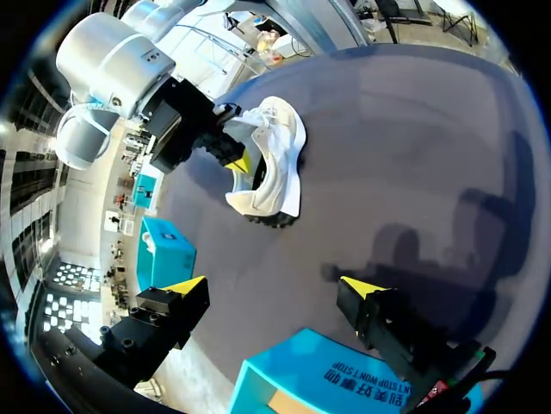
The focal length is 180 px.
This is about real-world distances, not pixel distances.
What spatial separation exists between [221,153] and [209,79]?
4.132 m

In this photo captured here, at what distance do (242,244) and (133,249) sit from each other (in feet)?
23.281

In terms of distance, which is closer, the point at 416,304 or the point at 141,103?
the point at 141,103

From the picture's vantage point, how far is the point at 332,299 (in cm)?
24.7

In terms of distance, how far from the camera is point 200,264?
20.01 inches

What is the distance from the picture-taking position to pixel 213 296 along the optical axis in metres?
0.437

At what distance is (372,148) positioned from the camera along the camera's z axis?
25.1 centimetres

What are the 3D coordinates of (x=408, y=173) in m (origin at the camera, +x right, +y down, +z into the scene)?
(0.197, -0.055, 0.208)

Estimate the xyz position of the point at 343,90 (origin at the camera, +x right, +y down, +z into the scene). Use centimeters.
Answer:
(14.8, -25.1, 29.9)

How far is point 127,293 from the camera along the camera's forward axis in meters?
5.321

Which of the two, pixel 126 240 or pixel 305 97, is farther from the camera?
pixel 126 240

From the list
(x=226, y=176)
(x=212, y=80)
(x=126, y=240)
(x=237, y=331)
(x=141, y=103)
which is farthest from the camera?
(x=126, y=240)

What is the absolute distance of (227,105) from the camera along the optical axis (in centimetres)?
19.8

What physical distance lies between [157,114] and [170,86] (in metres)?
0.037

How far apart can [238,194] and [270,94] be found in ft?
1.193

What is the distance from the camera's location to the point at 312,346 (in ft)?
0.681

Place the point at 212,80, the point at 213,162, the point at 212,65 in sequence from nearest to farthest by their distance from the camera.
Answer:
the point at 213,162
the point at 212,65
the point at 212,80

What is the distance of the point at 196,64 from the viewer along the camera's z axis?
8.645 feet

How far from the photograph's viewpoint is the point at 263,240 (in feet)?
1.186

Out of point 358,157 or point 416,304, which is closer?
point 416,304

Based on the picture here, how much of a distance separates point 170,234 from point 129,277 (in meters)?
7.543

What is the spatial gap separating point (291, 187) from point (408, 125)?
0.237 meters

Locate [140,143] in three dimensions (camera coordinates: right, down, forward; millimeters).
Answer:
(-4381, -2239, 4533)
